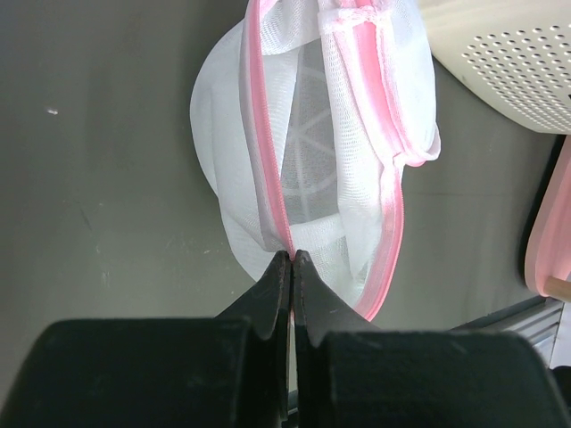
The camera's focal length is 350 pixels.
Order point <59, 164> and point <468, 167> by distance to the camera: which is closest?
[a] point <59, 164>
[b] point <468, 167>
[a] point <59, 164>
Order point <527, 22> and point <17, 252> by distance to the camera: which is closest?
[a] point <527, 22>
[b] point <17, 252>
[b] point <17, 252>
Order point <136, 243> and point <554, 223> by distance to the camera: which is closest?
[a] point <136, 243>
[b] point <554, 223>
[a] point <136, 243>
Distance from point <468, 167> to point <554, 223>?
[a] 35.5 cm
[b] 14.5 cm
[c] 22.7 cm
[c] 22.7 cm
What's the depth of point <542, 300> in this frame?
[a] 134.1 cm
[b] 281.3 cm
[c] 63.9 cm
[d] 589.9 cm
[c] 63.9 cm
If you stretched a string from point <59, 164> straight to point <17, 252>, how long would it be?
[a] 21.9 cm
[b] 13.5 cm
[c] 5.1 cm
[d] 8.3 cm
[c] 5.1 cm
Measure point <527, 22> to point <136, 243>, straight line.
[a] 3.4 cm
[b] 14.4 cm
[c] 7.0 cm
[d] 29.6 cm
[d] 29.6 cm
